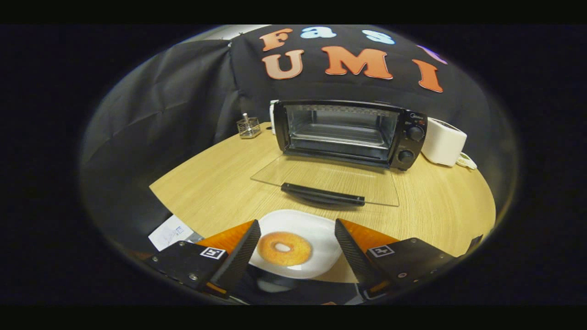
Seen from the camera, of the black toaster oven at (351, 133) and the small metal holder at (249, 128) the further one is the small metal holder.
Along the camera's viewing axis, the white plate at (316, 229) is 9in out.
The distance from the camera to the spot at pixel (185, 136) is 29in.
The white plate at (316, 229) and the small metal holder at (249, 128) are 21in apart.
Comparing the spot at pixel (244, 196) with the spot at pixel (296, 115), the nearer to the camera is the spot at pixel (244, 196).
The estimated depth of the spot at pixel (196, 185) from the camera is 14in.
